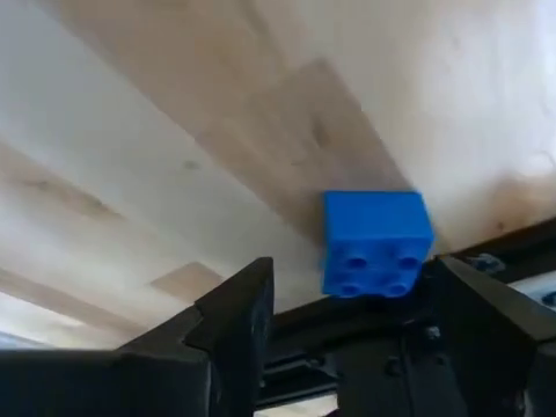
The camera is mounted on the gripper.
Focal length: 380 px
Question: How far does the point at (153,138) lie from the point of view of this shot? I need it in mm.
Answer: 115 millimetres or so.

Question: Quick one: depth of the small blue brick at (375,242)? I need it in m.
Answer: It's about 0.114 metres away.

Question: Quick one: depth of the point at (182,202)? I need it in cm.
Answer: About 13.6 centimetres from the camera.

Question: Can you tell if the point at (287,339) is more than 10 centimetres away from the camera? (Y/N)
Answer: Y

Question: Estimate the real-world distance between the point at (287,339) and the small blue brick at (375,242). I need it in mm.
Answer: Around 81 millimetres, point to point.

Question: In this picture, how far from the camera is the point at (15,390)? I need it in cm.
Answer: About 3.9 centimetres.

